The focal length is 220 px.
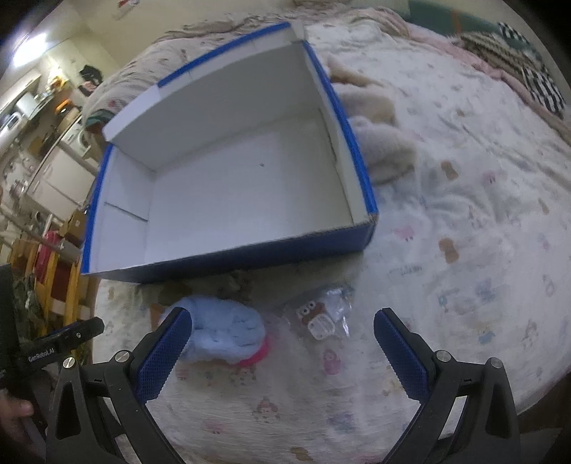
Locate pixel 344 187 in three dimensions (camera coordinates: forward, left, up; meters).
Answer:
(0.241, -0.069, 0.069)

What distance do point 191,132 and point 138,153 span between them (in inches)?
4.42

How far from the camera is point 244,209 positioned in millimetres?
273

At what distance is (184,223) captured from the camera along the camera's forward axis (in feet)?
0.986

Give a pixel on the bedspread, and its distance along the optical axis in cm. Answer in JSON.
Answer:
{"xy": [464, 214], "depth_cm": 18.9}

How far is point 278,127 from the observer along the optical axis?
289 mm

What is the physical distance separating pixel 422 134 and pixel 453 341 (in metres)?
0.271

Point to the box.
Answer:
[250,259]

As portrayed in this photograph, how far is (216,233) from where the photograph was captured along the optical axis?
276 millimetres

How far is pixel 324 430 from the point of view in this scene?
0.508 feet

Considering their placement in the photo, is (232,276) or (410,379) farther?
(232,276)

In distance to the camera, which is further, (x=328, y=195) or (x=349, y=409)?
(x=328, y=195)

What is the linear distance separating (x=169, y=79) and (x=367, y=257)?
56.1 cm

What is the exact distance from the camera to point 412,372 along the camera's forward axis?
0.062m

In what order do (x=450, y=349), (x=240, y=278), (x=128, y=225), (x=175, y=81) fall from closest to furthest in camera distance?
(x=450, y=349) → (x=240, y=278) → (x=128, y=225) → (x=175, y=81)

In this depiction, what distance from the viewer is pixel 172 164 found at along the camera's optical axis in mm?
346

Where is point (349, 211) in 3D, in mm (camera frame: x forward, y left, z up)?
(235, -73, 40)

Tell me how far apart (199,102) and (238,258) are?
0.234 m

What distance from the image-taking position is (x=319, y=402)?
0.555 feet
